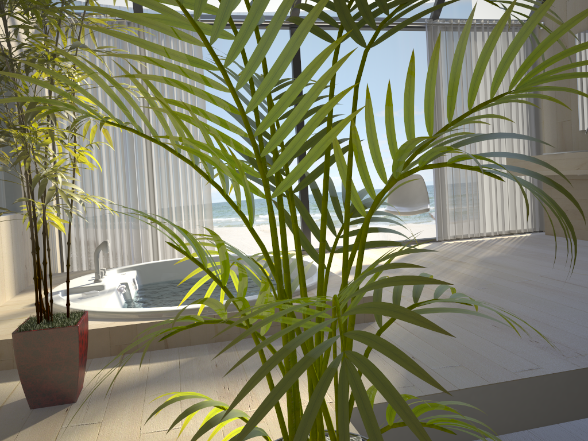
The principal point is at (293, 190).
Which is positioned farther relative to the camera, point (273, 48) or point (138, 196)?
point (273, 48)

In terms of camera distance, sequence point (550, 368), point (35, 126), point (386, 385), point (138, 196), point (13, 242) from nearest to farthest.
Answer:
point (386, 385) → point (35, 126) → point (550, 368) → point (13, 242) → point (138, 196)

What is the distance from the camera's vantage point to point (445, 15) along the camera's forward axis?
14.8m

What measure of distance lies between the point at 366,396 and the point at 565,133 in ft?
16.6

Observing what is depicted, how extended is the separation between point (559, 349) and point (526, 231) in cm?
335

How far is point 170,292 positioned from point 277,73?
2843mm

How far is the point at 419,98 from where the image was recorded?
49.0 feet

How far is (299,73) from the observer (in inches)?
180

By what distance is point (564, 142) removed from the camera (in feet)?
15.9

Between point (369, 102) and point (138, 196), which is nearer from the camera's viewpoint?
point (369, 102)

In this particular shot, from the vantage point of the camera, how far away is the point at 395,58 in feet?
49.0

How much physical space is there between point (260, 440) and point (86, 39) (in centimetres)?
362

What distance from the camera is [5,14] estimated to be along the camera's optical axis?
1.60 meters

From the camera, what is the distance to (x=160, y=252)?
424 centimetres

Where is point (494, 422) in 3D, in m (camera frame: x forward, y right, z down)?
(1.66, 0.66, 0.76)

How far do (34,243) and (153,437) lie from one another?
0.81 meters

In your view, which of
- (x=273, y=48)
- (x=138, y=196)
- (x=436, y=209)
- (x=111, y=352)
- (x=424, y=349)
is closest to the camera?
(x=424, y=349)

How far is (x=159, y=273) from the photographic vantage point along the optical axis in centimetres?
365

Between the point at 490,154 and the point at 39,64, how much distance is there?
4.86 feet

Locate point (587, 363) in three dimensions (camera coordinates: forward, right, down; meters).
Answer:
(1.78, 1.03, 0.61)

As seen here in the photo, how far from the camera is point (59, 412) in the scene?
1643 millimetres

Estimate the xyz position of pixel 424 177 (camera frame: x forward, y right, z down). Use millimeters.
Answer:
(14997, 3837, -362)

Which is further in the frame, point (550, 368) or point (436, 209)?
point (436, 209)
